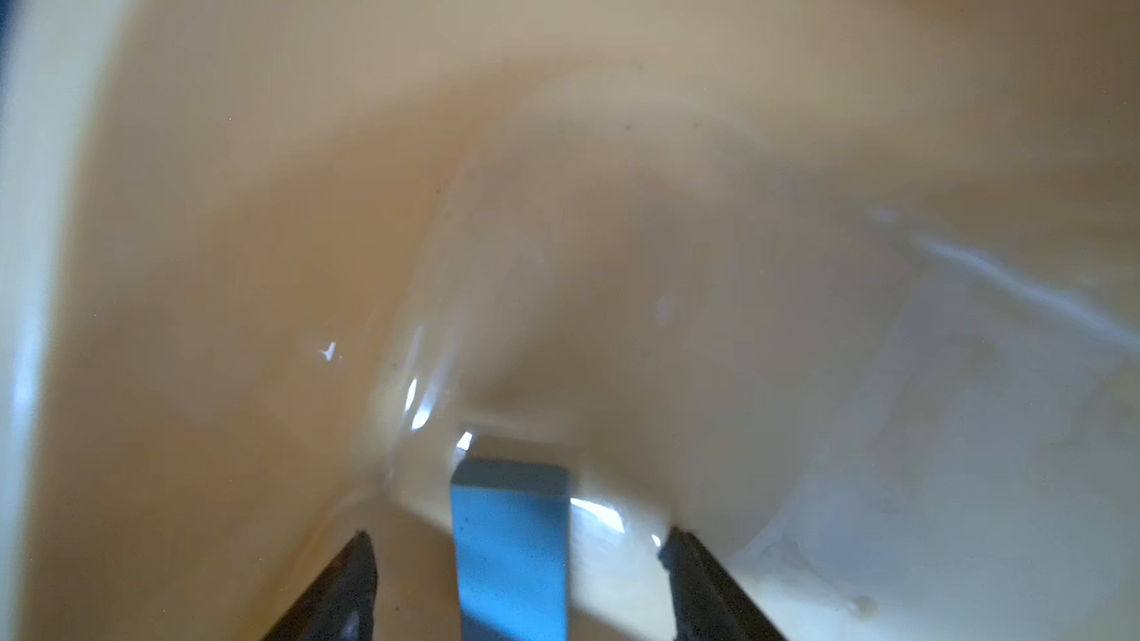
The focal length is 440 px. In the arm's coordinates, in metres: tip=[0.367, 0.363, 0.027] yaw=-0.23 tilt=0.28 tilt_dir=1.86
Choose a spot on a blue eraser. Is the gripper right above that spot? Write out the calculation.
Blue eraser: pixel (511, 499)
Going straight down, the gripper lands at: (530, 557)
Gap right in the picture ≈ -0.003 m
Gap up in the picture ≈ 0.016 m
Picture right, in the arm's axes = (cos(yaw), sin(yaw)) = (cos(-0.23), sin(-0.23)) = (0.974, -0.228)
Picture up, in the arm's axes = (-sin(yaw), cos(yaw)) = (0.228, 0.974)
Move = gap right * picture right + gap up * picture up = -0.003 * (0.974, -0.228) + 0.016 * (0.228, 0.974) = (0.001, 0.016) m
Target = tip + move = (0.367, 0.363) + (0.001, 0.016) = (0.368, 0.379) m
Distance to move = sqrt(0.001^2 + 0.016^2) = 0.016 m
Lined up (within 0.02 m)? 0.016 < 0.02, so yes
